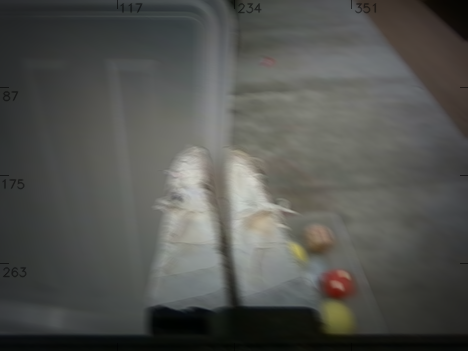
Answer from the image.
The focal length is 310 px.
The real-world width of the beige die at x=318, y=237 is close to 2.3 in.
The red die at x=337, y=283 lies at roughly 25.8 in from the camera.
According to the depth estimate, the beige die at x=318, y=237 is 28.2 in from the camera.
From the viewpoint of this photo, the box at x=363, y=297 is 24.8 in away.
